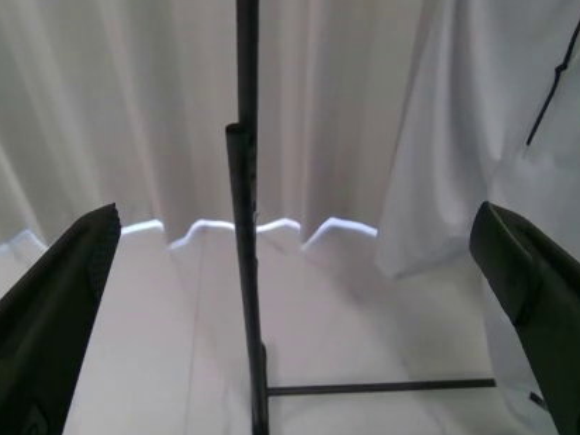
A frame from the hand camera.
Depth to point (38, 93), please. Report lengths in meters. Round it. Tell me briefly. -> The estimated depth of point (38, 93) from the camera is 1.09 m.
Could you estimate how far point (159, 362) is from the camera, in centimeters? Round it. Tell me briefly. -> Point (159, 362) lies at roughly 111 cm from the camera.
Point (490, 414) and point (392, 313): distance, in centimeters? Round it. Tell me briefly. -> Point (490, 414) and point (392, 313) are 33 cm apart.
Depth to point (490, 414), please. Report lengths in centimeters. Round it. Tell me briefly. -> Point (490, 414) is at a depth of 102 cm.
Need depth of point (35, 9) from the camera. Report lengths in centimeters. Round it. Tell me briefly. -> In camera coordinates, point (35, 9) has a depth of 96 cm.
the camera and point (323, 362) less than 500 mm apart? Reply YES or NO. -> NO.
